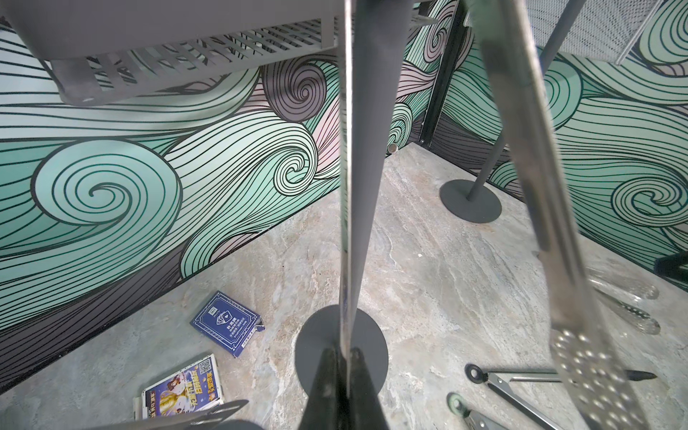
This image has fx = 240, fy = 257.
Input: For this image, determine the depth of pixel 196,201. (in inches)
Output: 16.0 inches
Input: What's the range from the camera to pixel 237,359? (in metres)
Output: 0.362 metres
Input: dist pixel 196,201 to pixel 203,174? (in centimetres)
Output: 4.8 centimetres
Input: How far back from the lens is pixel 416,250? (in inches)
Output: 19.5 inches
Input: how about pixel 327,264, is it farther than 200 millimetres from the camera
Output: yes
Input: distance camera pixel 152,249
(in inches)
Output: 15.6 inches
